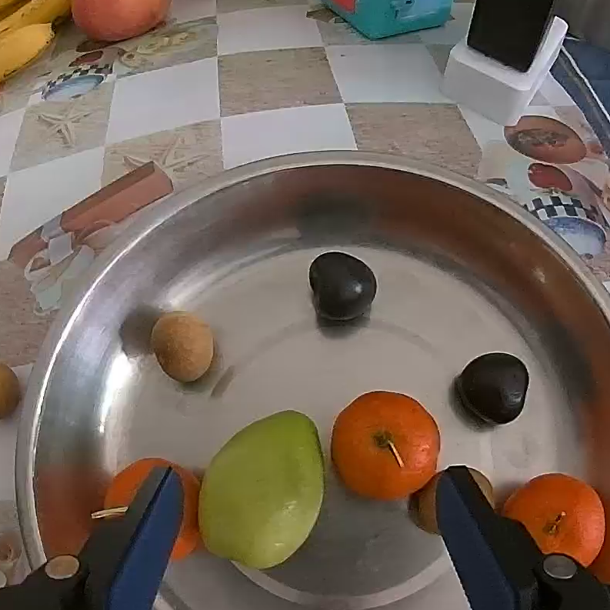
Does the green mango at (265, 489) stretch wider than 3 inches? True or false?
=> false
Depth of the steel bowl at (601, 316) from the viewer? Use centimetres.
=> approximately 15.7 centimetres
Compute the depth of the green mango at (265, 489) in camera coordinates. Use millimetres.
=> approximately 139 millimetres
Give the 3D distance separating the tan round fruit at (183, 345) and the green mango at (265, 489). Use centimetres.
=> approximately 6.4 centimetres
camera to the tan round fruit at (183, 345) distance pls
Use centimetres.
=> approximately 17.1 centimetres
